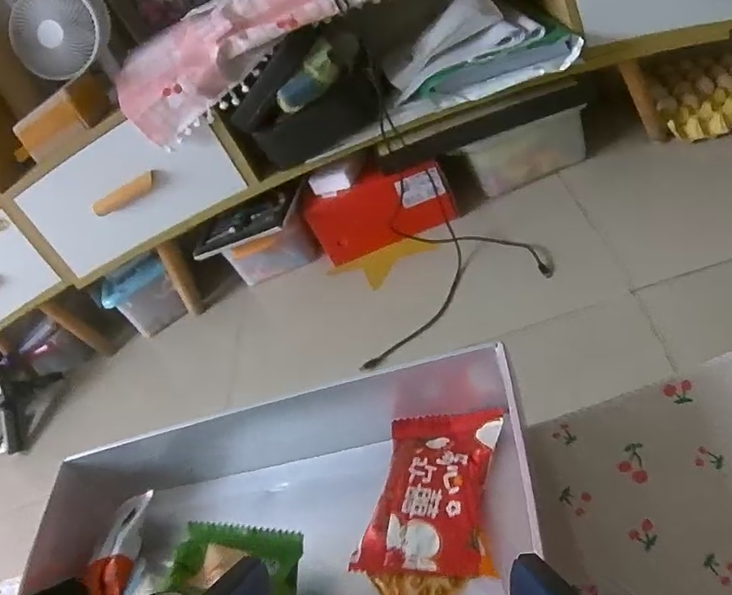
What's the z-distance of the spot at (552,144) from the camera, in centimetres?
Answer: 93.8 centimetres
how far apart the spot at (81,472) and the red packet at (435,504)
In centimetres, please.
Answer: 20.2 centimetres
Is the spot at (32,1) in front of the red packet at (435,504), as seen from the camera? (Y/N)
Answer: N
